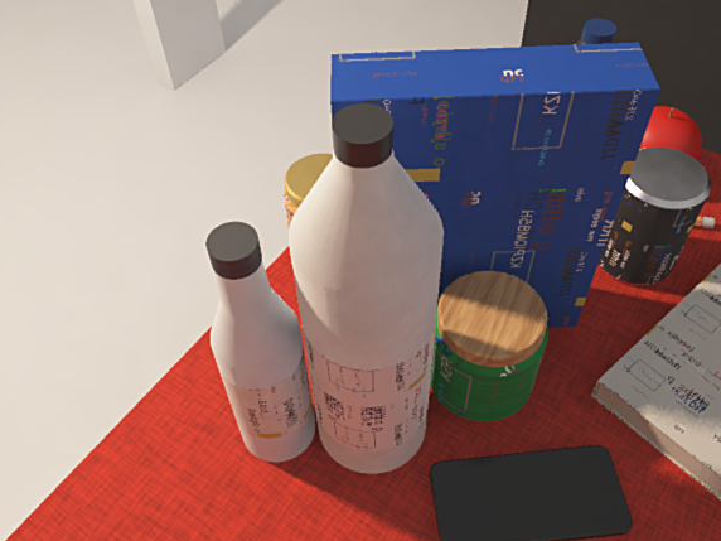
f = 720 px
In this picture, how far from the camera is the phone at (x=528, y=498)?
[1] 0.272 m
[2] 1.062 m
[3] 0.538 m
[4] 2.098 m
3
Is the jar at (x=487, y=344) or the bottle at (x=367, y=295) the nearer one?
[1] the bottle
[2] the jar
1
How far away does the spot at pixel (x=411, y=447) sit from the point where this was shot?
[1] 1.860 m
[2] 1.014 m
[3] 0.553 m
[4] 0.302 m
3
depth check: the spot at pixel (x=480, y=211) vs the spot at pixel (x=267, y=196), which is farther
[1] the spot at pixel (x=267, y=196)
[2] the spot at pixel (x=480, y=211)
1
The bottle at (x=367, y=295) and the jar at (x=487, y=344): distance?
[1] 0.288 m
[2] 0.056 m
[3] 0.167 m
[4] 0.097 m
3
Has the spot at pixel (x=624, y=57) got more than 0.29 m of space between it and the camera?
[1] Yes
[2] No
1
